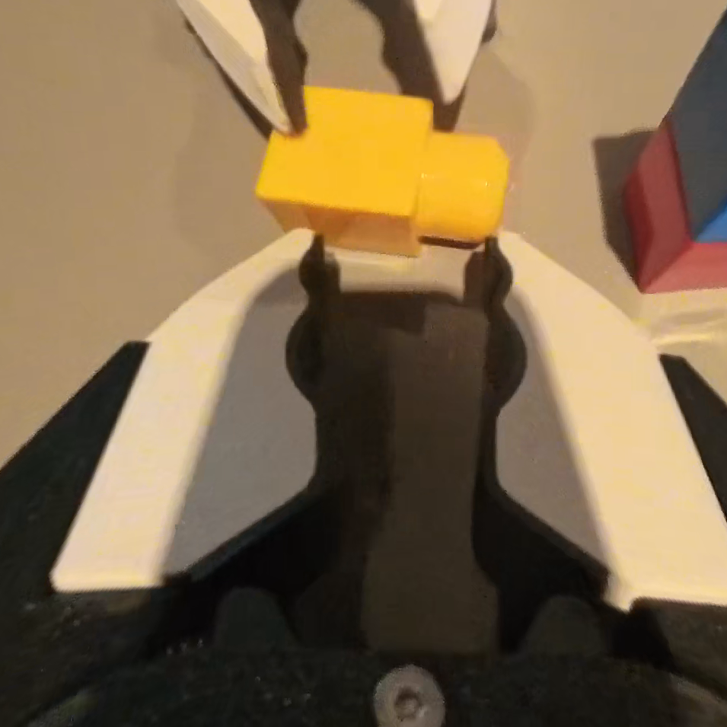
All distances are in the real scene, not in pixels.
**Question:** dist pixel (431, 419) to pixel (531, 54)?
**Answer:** About 113 millimeters, straight-line.

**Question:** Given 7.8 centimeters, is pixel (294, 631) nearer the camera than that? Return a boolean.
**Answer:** False

